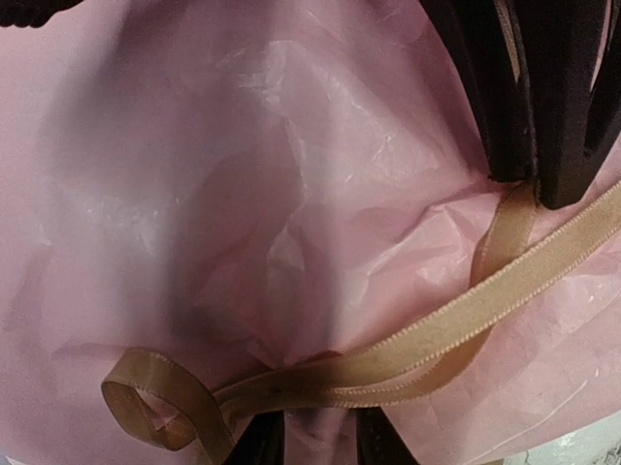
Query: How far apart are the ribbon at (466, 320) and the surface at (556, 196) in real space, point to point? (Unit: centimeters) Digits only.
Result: 3.6
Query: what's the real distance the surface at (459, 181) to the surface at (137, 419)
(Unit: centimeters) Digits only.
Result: 12.6
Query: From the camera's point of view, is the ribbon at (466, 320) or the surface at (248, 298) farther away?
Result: surface at (248, 298)
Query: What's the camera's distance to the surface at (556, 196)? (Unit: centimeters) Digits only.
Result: 6.0
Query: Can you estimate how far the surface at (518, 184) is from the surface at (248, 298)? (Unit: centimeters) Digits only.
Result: 8.1
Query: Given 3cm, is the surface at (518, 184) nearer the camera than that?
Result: No.
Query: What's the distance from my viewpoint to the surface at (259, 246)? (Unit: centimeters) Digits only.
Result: 9.1
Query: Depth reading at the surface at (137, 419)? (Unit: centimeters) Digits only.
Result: 8.8
